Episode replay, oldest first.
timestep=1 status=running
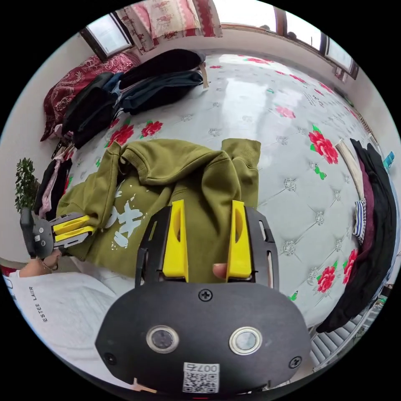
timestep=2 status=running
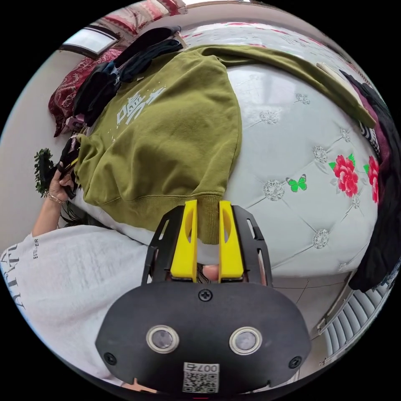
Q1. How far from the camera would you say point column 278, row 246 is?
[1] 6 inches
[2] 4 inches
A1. 1

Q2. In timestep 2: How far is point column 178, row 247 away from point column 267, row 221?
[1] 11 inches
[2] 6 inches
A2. 2

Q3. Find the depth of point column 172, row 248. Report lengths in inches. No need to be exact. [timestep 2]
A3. 3 inches

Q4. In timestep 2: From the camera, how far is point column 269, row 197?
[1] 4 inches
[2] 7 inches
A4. 2

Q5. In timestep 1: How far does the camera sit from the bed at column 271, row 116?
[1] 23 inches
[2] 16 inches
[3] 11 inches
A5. 3

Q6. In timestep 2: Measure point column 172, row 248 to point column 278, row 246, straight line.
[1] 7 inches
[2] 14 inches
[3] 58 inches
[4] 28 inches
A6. 1

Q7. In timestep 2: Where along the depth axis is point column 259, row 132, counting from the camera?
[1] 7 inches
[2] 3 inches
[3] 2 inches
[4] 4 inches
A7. 1

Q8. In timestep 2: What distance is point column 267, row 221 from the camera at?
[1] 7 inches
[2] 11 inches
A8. 1

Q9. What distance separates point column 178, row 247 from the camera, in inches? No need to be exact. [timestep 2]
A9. 3 inches

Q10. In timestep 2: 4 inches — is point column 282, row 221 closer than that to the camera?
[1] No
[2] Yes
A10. 1

